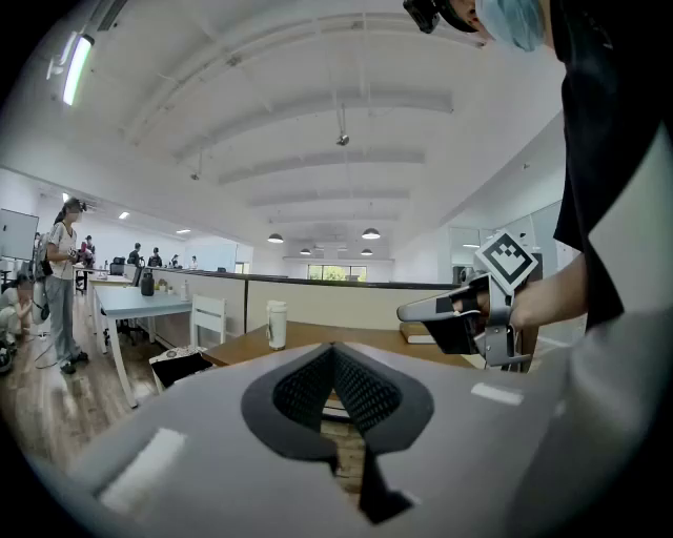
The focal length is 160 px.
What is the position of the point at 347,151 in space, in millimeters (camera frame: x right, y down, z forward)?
(297, -2561, 3063)

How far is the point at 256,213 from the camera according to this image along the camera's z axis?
5.434 m

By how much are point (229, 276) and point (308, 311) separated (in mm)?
711

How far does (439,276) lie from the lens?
132.64 inches

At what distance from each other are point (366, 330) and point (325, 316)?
274mm

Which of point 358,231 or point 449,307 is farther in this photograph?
point 358,231

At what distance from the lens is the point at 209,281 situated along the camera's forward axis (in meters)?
1.168

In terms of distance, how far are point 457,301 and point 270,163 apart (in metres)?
4.412

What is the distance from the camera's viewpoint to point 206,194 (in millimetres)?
3427

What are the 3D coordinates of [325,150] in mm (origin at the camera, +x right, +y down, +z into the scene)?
(-192, -2584, 3058)

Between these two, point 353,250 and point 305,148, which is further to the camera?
point 353,250

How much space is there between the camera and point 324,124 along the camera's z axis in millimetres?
2327

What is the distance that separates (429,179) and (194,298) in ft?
14.627

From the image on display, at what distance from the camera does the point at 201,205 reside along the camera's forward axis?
3354 millimetres

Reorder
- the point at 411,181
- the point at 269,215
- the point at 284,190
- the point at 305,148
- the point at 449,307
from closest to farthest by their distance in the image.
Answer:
1. the point at 449,307
2. the point at 305,148
3. the point at 411,181
4. the point at 284,190
5. the point at 269,215

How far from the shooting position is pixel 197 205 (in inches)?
127.16

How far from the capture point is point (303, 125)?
232.0 centimetres

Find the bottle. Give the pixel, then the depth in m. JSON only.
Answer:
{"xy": [277, 324], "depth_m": 0.590}
